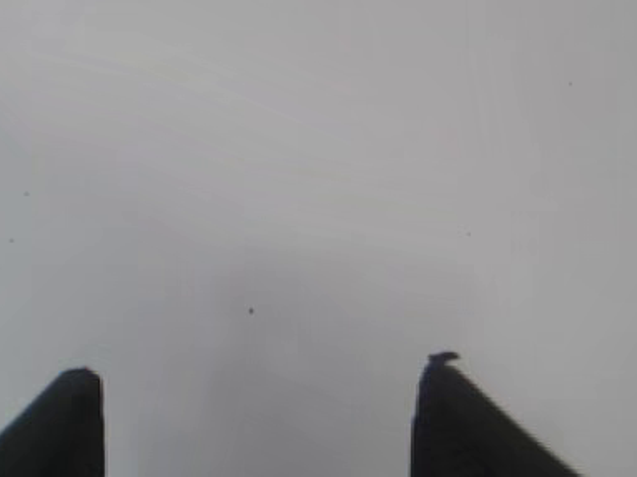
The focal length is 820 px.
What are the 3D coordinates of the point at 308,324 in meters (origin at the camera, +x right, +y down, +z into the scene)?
(-0.004, 0.032, 0.306)

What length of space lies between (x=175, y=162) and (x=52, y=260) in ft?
0.184

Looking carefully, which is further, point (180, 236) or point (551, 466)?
point (180, 236)

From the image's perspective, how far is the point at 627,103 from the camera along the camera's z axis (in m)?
0.320

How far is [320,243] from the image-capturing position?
30.3cm

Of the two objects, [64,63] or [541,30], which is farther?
[541,30]

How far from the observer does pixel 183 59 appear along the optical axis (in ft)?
0.937

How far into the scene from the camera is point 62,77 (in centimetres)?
27.8

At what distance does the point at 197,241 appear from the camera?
294mm

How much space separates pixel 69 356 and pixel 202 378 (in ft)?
0.160

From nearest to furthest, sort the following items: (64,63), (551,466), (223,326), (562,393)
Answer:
(551,466), (64,63), (223,326), (562,393)

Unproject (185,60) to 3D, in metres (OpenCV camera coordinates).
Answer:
(-0.047, -0.063, 0.286)

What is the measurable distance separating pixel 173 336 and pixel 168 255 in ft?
0.099

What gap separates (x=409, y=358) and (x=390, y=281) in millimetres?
30

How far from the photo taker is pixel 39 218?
0.283 metres

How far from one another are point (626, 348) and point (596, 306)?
2.1 cm

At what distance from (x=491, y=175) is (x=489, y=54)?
0.147ft

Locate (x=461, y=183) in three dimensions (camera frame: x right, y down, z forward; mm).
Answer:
(53, -21, 311)

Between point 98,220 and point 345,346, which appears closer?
point 98,220

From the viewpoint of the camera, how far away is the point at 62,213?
284 millimetres

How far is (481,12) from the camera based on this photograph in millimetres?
305

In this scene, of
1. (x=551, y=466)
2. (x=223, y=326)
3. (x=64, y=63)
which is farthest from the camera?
(x=223, y=326)

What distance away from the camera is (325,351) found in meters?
0.309
